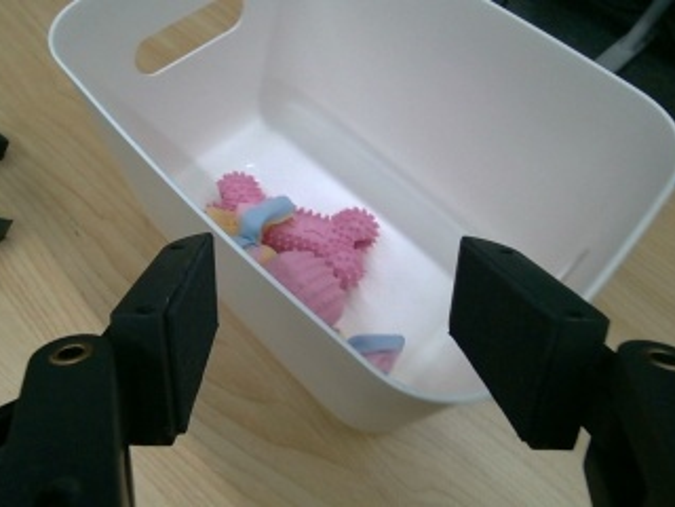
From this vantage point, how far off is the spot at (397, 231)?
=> From the lens, the spot at (397, 231) is about 0.335 metres away.
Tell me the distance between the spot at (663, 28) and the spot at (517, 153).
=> The spot at (663, 28) and the spot at (517, 153) sit about 1.664 metres from each other.
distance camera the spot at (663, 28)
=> In this image, the depth of the spot at (663, 28) is roughly 1.516 metres.
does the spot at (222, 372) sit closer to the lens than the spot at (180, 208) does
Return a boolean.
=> False
